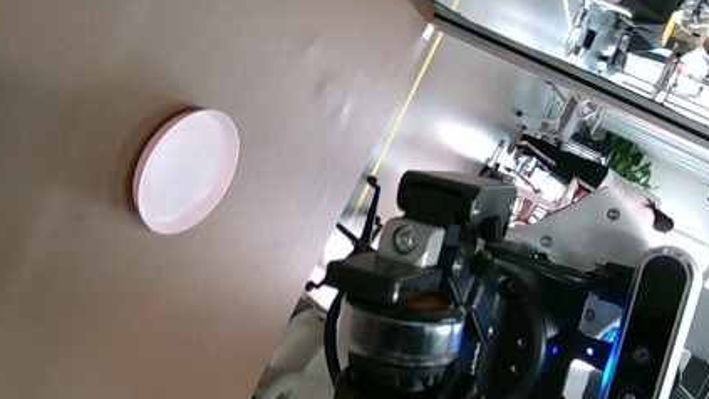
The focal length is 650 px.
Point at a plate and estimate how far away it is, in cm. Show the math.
Pixel: (186, 166)
Edge pixels: (155, 229), (215, 111)
Apparent size = √((215 - 155)² + (229 - 111)²) = 132 px
Physical size ≈ 18.8 cm
Depth = focal length · physical size / apparent size = 650 · 18.8 / 132 = 92.6 cm
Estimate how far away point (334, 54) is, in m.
1.157
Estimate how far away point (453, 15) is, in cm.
145.4
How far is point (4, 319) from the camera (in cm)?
75.8
